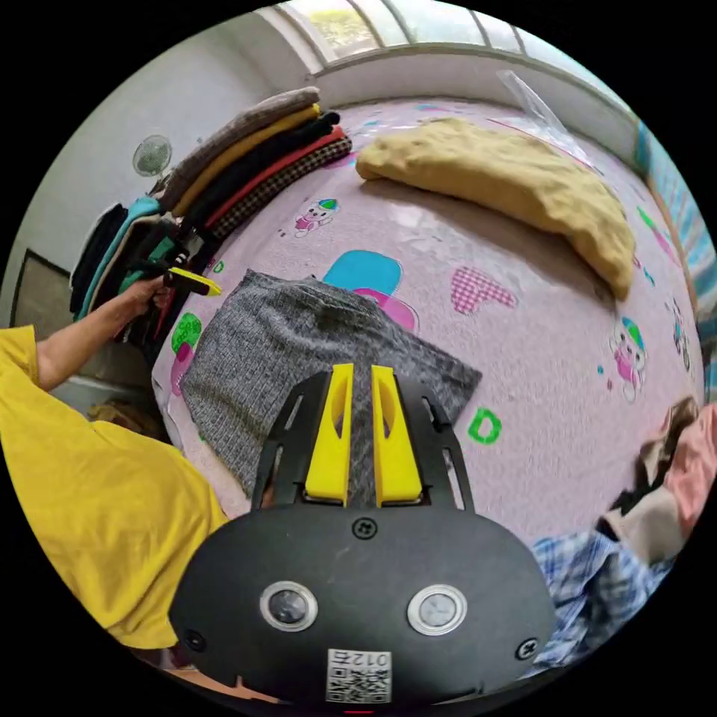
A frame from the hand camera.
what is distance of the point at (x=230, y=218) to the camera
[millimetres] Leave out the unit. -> 572
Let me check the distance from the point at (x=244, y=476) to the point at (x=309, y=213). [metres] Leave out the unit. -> 0.654
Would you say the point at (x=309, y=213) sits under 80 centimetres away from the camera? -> Yes.
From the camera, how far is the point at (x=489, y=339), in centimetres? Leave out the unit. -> 28.2
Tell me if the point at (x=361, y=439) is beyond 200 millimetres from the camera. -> Yes.
